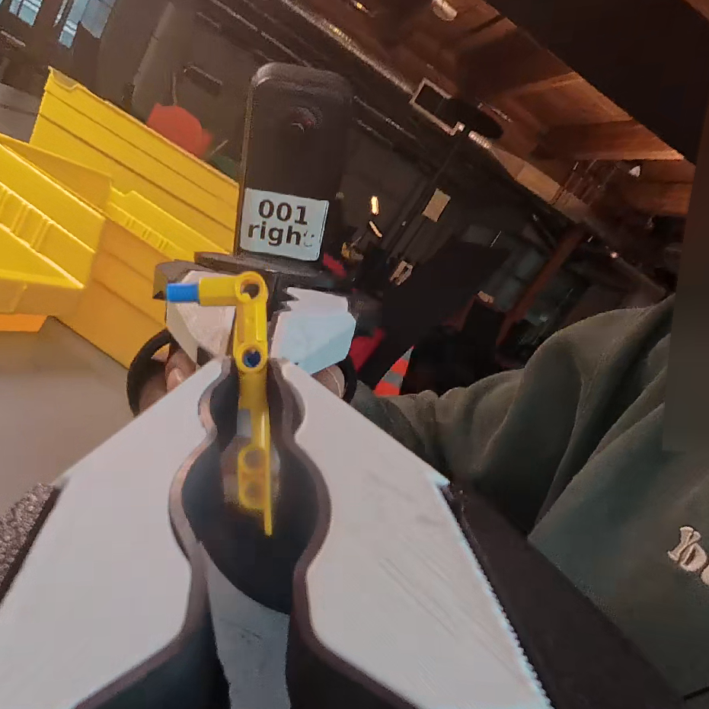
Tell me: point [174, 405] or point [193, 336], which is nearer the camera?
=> point [174, 405]
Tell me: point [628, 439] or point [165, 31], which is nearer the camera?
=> point [628, 439]
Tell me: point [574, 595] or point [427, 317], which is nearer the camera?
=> point [574, 595]
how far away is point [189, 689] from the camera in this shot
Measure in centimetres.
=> 6.4
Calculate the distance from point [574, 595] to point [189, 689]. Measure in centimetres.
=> 4.9
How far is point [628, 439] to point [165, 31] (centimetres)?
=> 556.1
